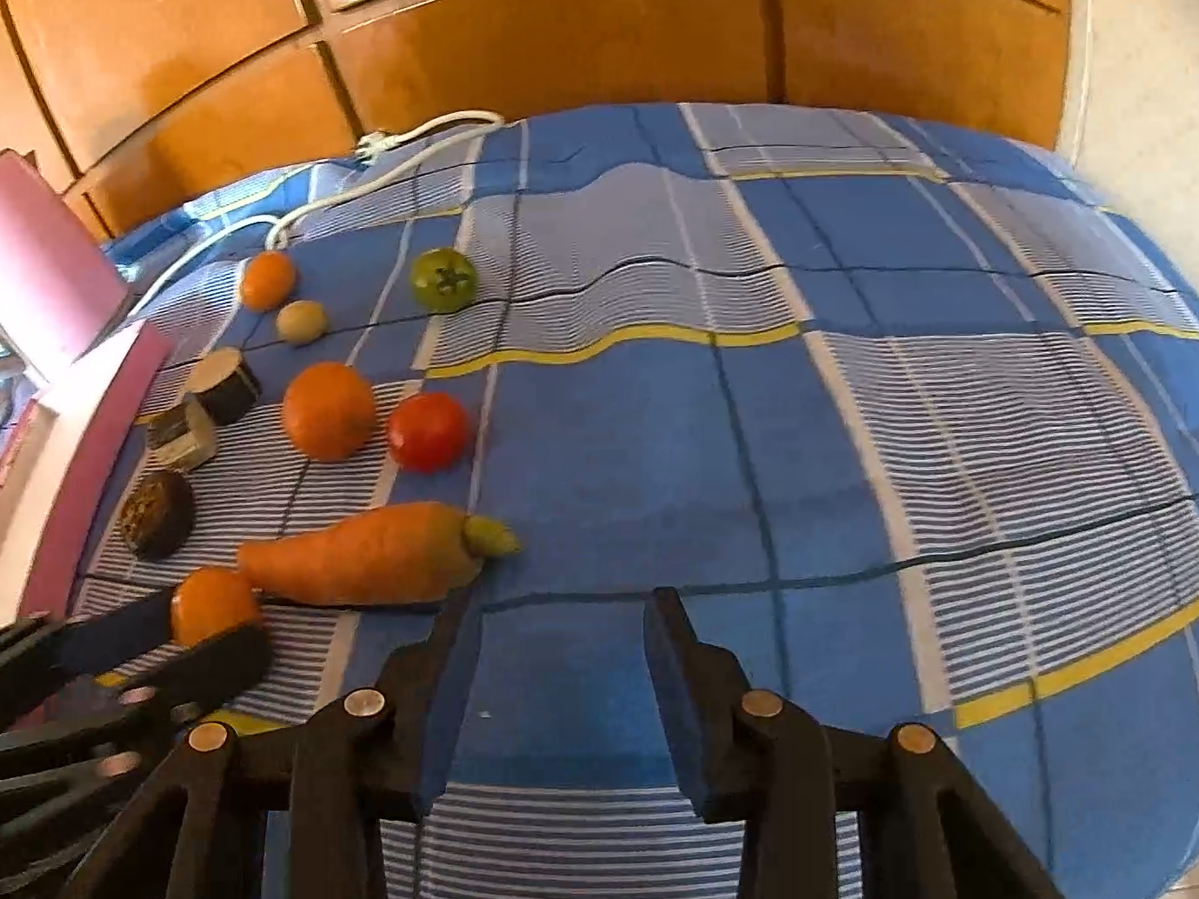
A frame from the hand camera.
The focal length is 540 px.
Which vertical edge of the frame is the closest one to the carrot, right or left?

left

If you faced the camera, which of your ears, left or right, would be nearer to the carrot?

right

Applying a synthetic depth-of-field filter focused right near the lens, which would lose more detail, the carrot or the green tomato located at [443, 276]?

the green tomato

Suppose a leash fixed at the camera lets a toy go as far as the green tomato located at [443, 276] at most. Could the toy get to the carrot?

yes

